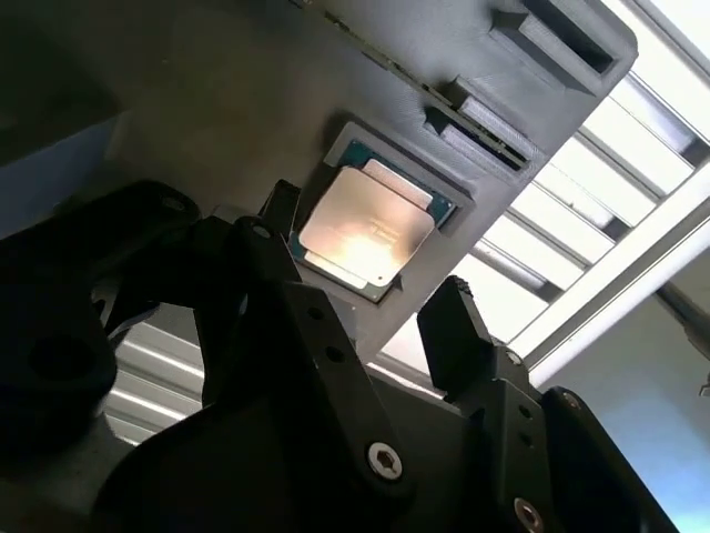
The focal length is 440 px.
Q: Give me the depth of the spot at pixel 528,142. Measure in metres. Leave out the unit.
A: 0.140
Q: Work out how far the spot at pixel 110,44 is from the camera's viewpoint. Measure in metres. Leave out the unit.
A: 0.146
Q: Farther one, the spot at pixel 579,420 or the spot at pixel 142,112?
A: spot at pixel 142,112
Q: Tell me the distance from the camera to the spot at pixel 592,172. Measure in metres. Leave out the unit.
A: 0.178
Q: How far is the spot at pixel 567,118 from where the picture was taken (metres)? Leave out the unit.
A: 0.159
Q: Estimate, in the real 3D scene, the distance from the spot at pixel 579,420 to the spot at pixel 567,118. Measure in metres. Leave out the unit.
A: 0.109
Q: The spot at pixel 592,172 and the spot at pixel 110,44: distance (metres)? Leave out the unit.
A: 0.186
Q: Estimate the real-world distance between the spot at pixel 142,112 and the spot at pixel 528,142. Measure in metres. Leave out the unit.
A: 0.135
